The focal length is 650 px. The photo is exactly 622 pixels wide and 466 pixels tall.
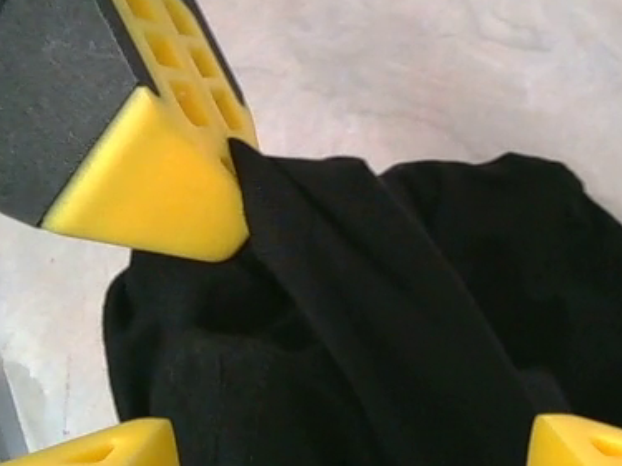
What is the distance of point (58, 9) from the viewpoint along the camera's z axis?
0.390 ft

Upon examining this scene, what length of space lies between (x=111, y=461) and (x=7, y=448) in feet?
1.249

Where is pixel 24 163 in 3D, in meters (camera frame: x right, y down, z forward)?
(-0.054, -0.013, 0.125)

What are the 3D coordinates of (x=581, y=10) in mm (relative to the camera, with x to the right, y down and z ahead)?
(226, -186, 526)

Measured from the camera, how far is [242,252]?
0.476 feet

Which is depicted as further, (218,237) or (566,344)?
(566,344)

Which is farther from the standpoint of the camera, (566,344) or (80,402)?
(80,402)

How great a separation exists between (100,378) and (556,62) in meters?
0.404

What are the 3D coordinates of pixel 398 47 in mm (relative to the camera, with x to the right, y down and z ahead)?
(75, -157, 542)

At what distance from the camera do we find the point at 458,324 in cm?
14.6

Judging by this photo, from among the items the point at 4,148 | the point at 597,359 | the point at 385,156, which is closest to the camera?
the point at 4,148

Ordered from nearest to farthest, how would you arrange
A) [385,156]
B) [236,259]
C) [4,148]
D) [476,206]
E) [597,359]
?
[4,148], [236,259], [597,359], [476,206], [385,156]

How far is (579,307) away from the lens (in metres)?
0.346

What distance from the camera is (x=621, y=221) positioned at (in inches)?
16.14

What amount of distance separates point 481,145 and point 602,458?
0.413m

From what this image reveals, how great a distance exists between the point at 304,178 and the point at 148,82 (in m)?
0.037

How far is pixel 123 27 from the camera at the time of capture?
0.395 feet

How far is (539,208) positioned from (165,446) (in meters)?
0.325

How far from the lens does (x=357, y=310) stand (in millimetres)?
134

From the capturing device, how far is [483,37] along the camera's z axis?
53.0 centimetres

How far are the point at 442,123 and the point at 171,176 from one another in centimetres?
38.8

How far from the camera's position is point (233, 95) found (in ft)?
0.517

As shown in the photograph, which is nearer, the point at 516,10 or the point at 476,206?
the point at 476,206
